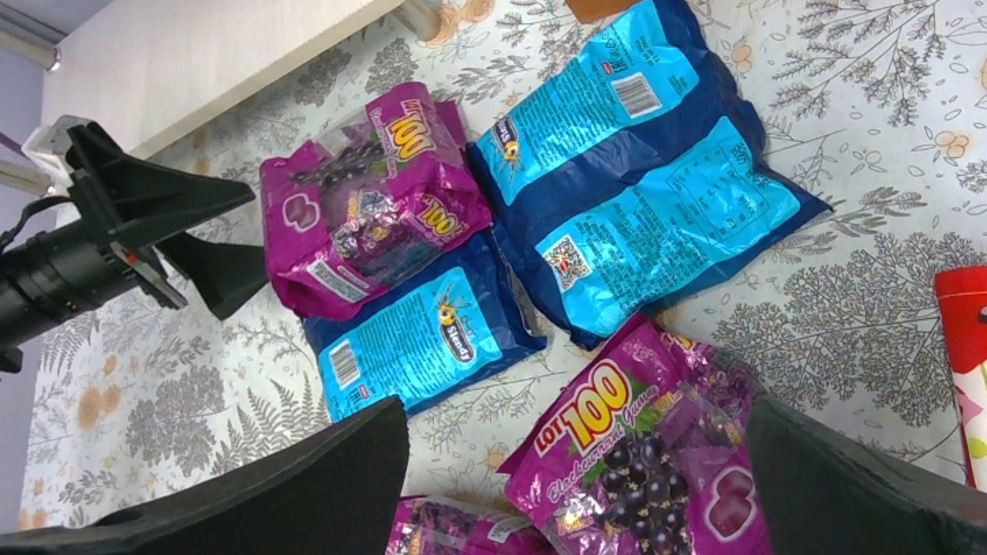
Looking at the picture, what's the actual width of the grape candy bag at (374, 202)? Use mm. That'd be about 147mm.
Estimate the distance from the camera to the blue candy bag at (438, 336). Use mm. I'd say 407mm.
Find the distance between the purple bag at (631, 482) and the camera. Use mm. 310mm.
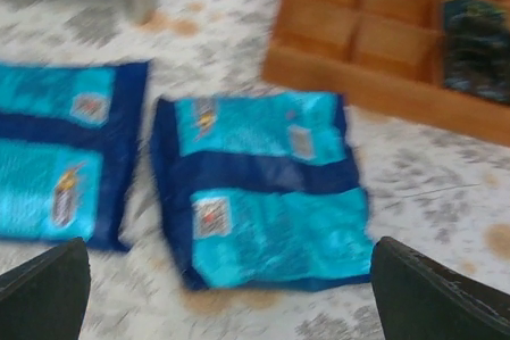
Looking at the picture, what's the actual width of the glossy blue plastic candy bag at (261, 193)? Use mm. That'd be about 167mm.
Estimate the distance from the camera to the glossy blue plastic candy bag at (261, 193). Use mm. I'd say 400mm.
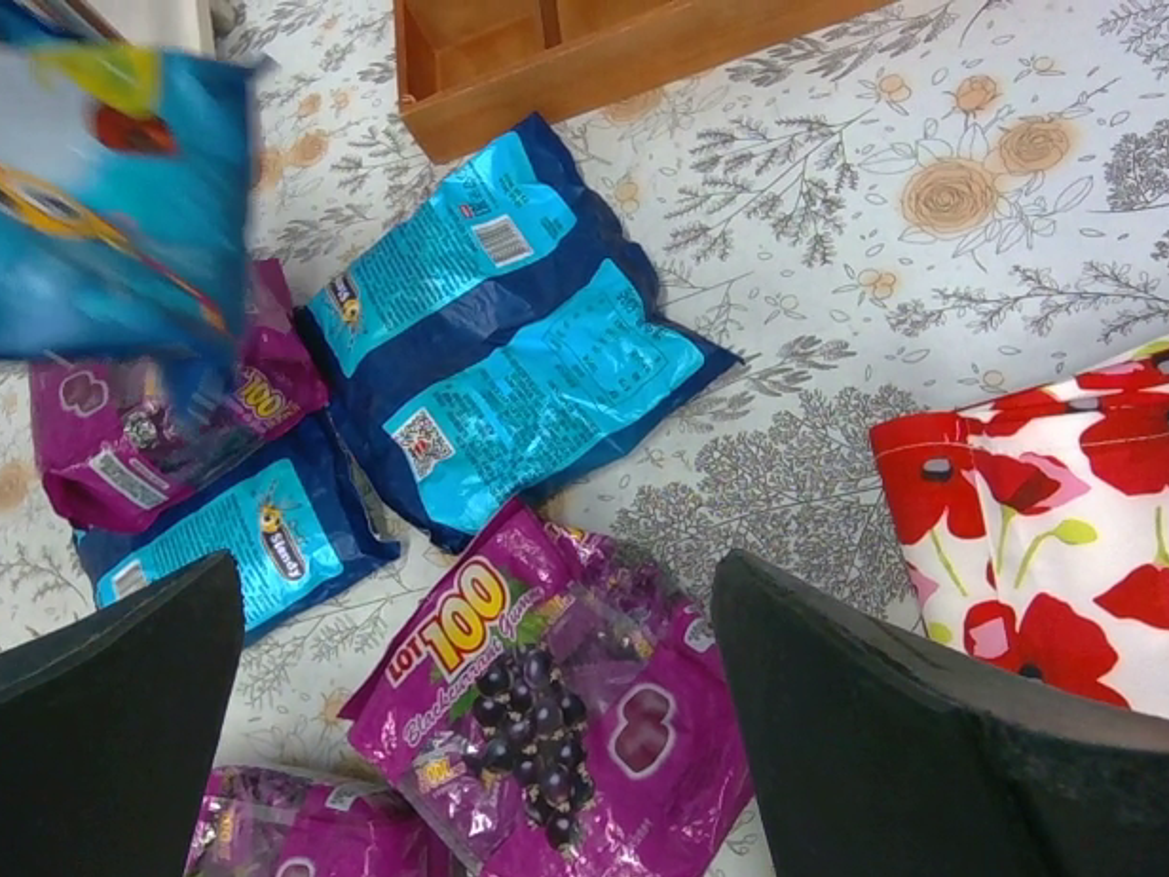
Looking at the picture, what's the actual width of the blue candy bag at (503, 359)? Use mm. That'd be about 178mm.
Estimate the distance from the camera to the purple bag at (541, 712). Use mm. I'd say 325mm.
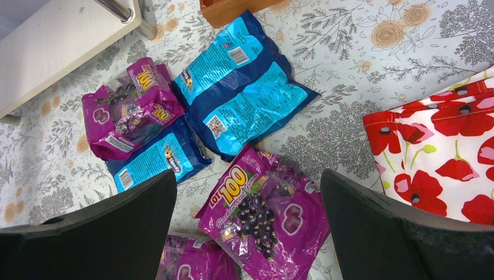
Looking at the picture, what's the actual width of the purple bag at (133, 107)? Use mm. That'd be about 145mm.
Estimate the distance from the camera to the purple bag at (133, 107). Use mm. I'd say 378mm.
